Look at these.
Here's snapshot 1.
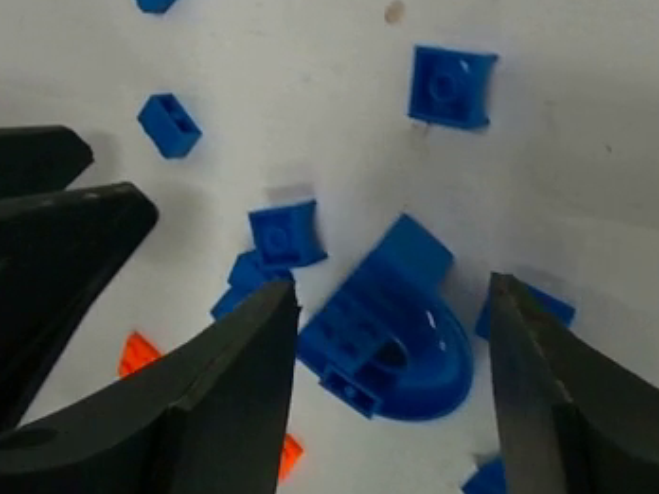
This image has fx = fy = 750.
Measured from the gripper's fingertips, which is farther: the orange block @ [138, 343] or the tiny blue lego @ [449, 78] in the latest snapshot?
The orange block.
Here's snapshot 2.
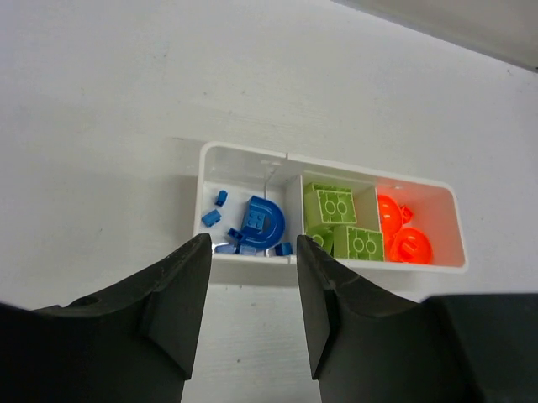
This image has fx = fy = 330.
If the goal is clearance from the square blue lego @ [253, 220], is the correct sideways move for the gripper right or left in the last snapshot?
Right.
